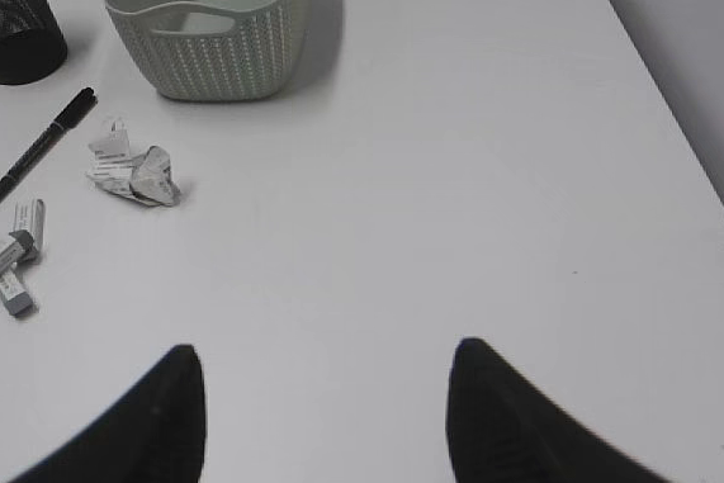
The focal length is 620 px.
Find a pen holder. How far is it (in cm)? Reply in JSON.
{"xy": [4, 17], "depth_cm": 52.8}
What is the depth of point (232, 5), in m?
0.617
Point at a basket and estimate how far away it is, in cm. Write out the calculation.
Location: (207, 38)
Edge pixels: (122, 39), (302, 39)
Apparent size = 302 - 122 = 180 px
Physical size ~ 14.2 cm
Depth = focal length * physical size / apparent size = 620 * 14.2 / 180 = 48.9 cm
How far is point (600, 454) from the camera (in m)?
0.080
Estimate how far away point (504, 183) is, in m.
0.457
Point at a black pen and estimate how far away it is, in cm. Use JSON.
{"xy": [85, 99], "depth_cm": 54.2}
